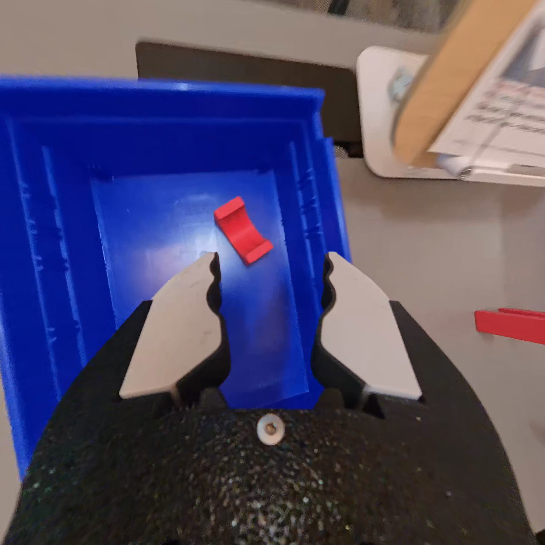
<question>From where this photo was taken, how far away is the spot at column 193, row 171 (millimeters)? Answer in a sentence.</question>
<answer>The spot at column 193, row 171 is at a depth of 238mm.</answer>
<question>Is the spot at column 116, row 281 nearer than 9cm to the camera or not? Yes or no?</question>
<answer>no</answer>
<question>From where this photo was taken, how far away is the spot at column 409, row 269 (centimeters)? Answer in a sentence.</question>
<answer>The spot at column 409, row 269 is at a depth of 30.8cm.</answer>
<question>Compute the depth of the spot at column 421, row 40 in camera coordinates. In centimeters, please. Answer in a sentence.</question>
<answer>Relative to the camera, the spot at column 421, row 40 sits at a depth of 32.0cm.</answer>
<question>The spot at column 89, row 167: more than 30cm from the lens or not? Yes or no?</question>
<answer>no</answer>
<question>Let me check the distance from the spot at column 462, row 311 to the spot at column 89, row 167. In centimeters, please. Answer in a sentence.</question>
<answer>The spot at column 462, row 311 and the spot at column 89, row 167 sit about 47.6cm from each other.</answer>
